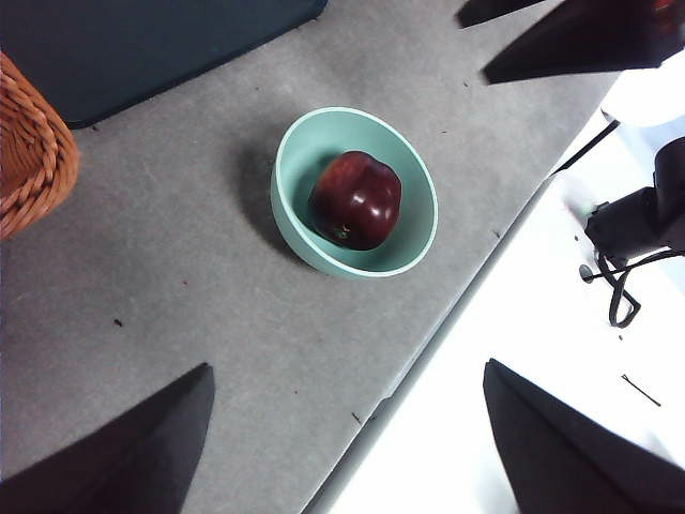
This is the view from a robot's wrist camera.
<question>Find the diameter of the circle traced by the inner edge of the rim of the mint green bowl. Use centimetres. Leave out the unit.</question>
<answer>11</answer>
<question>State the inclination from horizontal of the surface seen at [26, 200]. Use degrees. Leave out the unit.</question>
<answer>3</answer>
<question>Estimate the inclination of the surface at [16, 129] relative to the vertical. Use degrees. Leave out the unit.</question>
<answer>27</answer>
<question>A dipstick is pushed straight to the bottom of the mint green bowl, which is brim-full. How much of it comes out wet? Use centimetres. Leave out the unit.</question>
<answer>5</answer>
